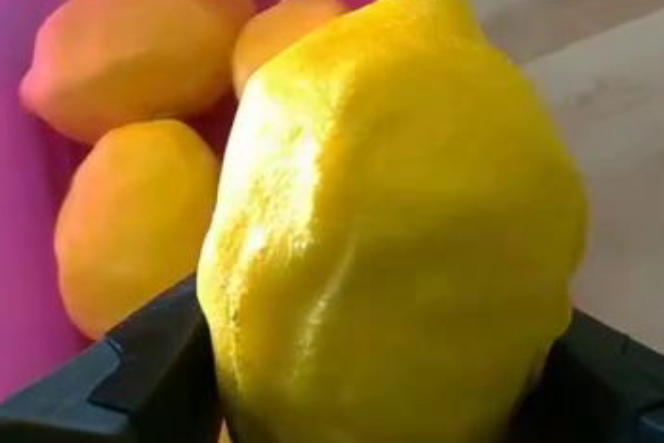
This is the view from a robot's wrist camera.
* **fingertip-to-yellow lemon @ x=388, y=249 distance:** 47 millimeters
